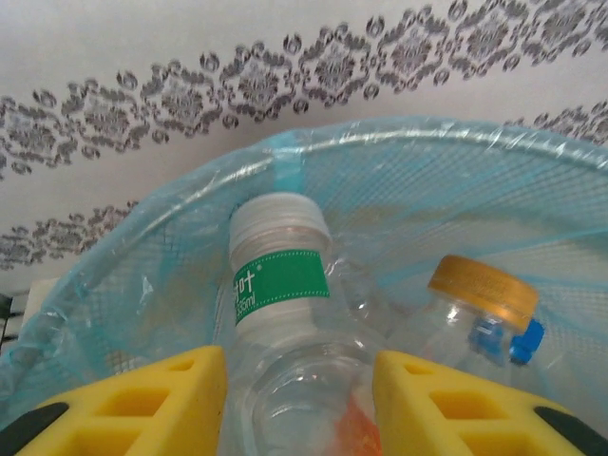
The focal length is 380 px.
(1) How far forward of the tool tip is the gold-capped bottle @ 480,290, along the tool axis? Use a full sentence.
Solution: Along where the gripper points, the separation between its tips and the gold-capped bottle @ 480,290 is 2 in.
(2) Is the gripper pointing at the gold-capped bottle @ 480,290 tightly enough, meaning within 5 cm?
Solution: Nope
